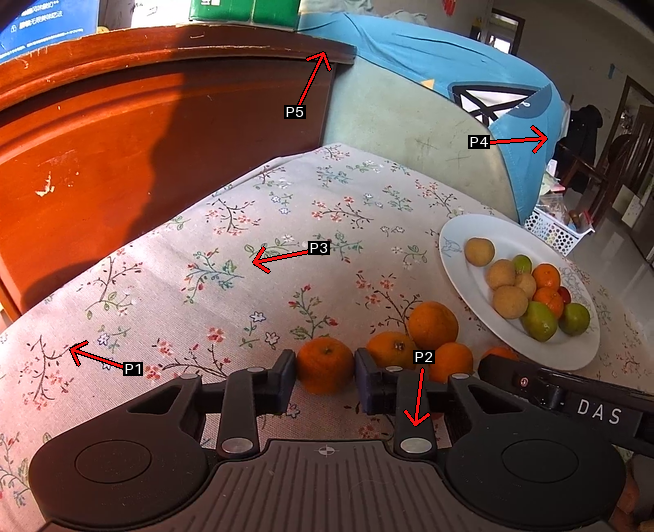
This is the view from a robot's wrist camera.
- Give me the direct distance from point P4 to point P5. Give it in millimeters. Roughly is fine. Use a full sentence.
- The 3D distance between point P4 and point P5 comes to 290 millimeters.
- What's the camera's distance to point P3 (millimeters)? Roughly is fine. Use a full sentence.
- The distance between the camera and point P3 comes out to 227 millimeters.
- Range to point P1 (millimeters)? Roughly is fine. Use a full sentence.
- The camera is separated from point P1 by 139 millimeters.
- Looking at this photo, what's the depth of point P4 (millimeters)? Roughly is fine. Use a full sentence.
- Looking through the camera, point P4 is about 276 millimeters away.
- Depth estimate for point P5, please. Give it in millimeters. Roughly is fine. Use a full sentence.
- The distance from the camera to point P5 is 285 millimeters.
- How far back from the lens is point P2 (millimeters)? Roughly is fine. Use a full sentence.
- Point P2 lies at roughly 68 millimeters from the camera.
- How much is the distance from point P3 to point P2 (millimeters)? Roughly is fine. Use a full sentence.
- The real-world distance between point P3 and point P2 is approximately 183 millimeters.
